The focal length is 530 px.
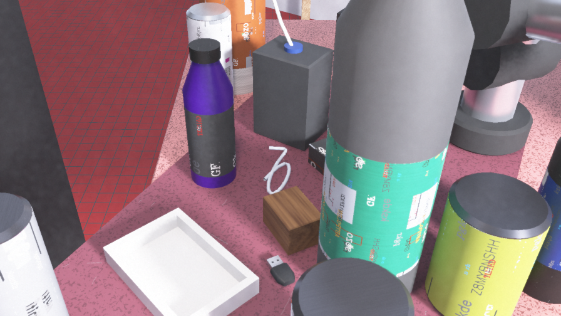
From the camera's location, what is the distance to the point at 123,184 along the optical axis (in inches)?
76.65

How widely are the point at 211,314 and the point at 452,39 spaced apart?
273 mm

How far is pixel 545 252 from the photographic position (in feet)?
1.424

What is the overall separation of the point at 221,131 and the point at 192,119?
0.105 feet

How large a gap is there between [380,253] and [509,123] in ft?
1.032

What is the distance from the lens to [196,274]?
471 millimetres

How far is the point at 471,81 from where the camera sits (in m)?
0.601

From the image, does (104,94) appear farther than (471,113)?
Yes

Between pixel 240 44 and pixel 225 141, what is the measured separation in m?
0.202

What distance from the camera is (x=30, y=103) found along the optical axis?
100.3 cm

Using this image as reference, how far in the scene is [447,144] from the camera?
1.216ft

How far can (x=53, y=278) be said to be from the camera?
380mm

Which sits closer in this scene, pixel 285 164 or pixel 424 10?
pixel 424 10

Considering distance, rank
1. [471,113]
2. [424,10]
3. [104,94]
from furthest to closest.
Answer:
[104,94], [471,113], [424,10]

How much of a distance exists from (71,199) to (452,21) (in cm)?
108.5

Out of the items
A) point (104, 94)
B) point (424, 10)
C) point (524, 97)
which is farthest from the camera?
point (104, 94)

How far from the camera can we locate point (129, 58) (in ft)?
9.138

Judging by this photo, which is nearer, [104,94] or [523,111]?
[523,111]

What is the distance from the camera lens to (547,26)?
0.455 metres

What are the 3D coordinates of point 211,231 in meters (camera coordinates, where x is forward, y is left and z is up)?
(0.519, 0.068, -0.072)

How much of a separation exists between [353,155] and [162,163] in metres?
0.309

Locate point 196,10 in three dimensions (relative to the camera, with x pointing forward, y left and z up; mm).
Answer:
(632, 100, 175)

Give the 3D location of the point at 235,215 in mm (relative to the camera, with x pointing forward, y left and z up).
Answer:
(539, 46, -58)
